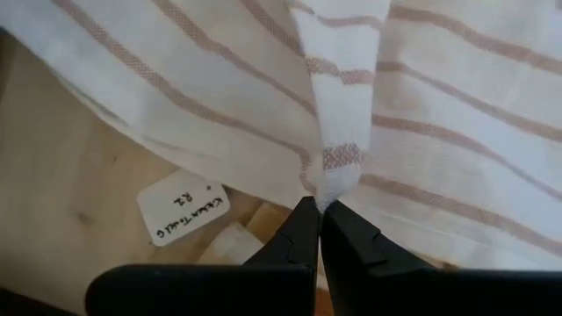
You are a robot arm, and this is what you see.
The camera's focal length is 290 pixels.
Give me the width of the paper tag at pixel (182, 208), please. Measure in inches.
I'd put it at 1.4 in.
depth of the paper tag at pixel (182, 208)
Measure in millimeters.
Close to 170 mm.
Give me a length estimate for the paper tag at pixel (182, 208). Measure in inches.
I'd put the paper tag at pixel (182, 208) at 2.1 in.
